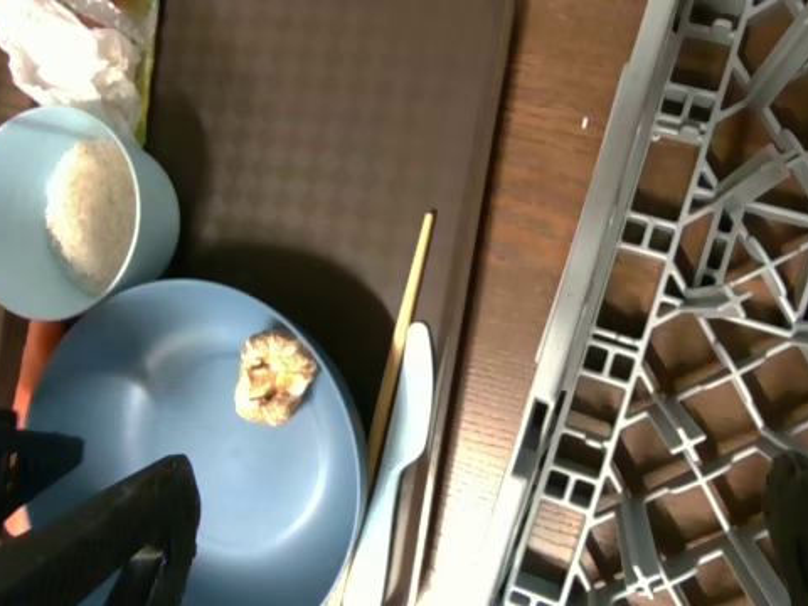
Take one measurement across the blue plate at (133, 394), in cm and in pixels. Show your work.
True size ≈ 19.3 cm
Opposite edges: (49, 363), (359, 522)
Size in pixels = sqrt((359 - 49)^2 + (522 - 363)^2) = 348 px
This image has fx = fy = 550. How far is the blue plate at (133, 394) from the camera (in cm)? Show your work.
Distance from the camera = focal length * true size / size in pixels = 550 * 19.3 / 348 = 30.5 cm
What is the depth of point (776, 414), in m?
0.27
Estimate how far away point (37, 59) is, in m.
0.32
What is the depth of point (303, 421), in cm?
31.6
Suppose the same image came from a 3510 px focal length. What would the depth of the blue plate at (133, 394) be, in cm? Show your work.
Distance from the camera = focal length * true size / size in pixels = 3510 * 19.3 / 348 = 194.7 cm
